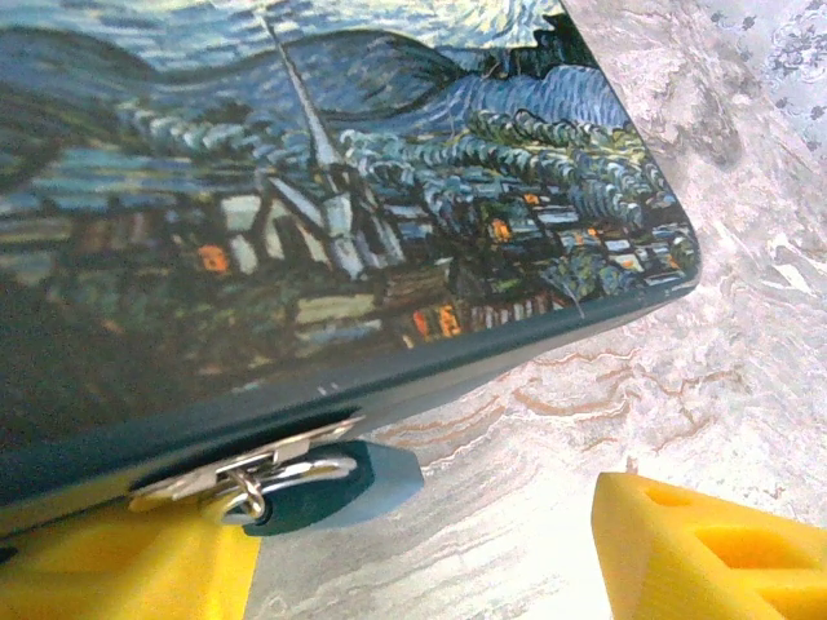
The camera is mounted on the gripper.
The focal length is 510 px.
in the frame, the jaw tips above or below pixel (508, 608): Above.
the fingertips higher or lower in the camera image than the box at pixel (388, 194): Lower.
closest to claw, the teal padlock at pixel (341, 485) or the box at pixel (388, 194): The teal padlock.
